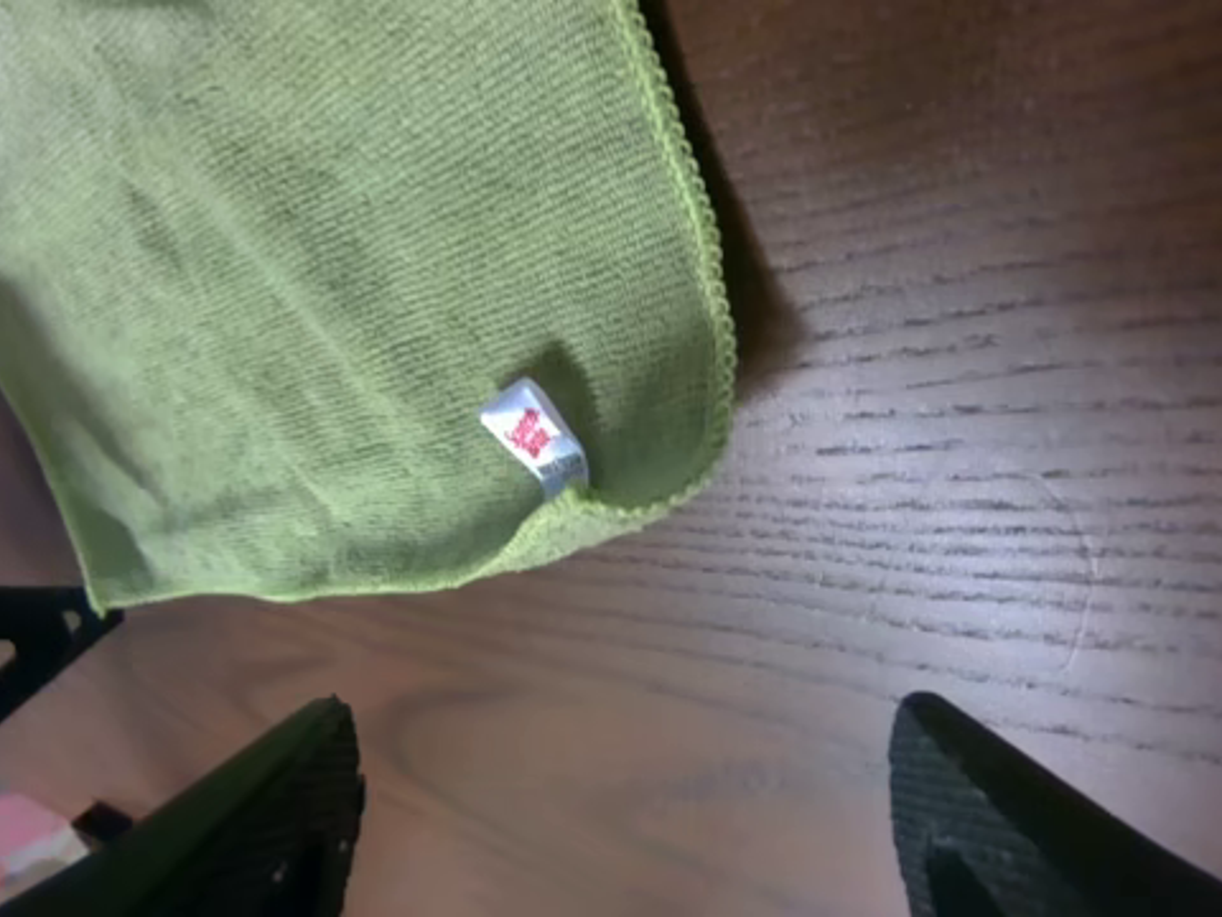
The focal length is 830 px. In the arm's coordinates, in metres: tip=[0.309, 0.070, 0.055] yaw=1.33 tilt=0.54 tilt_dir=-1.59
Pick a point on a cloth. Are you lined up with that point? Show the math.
Cloth: at (291, 215)
Spot straight below the gripper: (813, 475)
Error right in the image: about -0.123 m
Error up in the image: about 0.031 m
Image right, in the arm's axes = (cos(yaw), sin(yaw)) = (cos(1.33), sin(1.33)) = (0.238, 0.971)
Image up, in the arm's axes = (-sin(yaw), cos(yaw)) = (-0.971, 0.238)
Move = error right * image right + error up * image up = -0.123 * (0.238, 0.971) + 0.031 * (-0.971, 0.238) = (-0.059, -0.112) m
New position = tip + move = (0.309, 0.070) + (-0.059, -0.112) = (0.250, -0.042) m
Distance to move = sqrt((-0.059)^2 + (-0.112)^2) = 0.127 m
Lined up (within 0.02 m)? 0.127 >= 0.02, so no
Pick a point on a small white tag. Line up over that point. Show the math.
Small white tag: at (523, 419)
Spot straight below the gripper: (813, 475)
Error right in the image: about -0.056 m
Error up in the image: about 0.001 m
Image right, in the arm's axes = (cos(yaw), sin(yaw)) = (cos(1.33), sin(1.33)) = (0.238, 0.971)
Image up, in the arm's axes = (-sin(yaw), cos(yaw)) = (-0.971, 0.238)
Move = error right * image right + error up * image up = -0.056 * (0.238, 0.971) + 0.001 * (-0.971, 0.238) = (-0.014, -0.054) m
New position = tip + move = (0.309, 0.070) + (-0.014, -0.054) = (0.295, 0.016) m
Distance to move = sqrt((-0.014)^2 + (-0.054)^2) = 0.056 m
Lined up already (within 0.02 m)? 0.056 >= 0.02, so no
